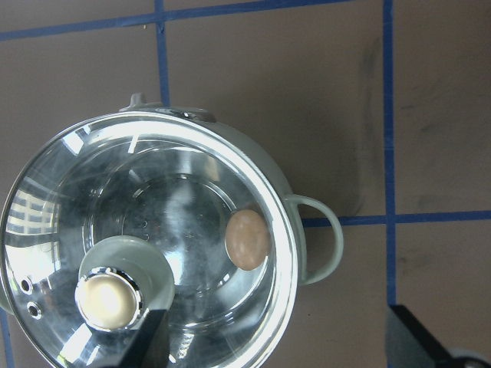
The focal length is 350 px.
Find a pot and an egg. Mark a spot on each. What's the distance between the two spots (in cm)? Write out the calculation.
Pot: at (150, 207), depth ≈ 34.7 cm
Egg: at (248, 244), depth ≈ 31.8 cm
Difference in the image plane ≈ 10.1 cm
Depth difference = 34.7 - 31.8 = 2.9 cm
Distance = √(difference in the image plane² + depth difference²) = √(10.1² + 2.9²) = 10.5 cm
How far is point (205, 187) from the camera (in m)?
0.34
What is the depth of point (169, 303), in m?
0.24
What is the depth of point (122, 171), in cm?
31.6
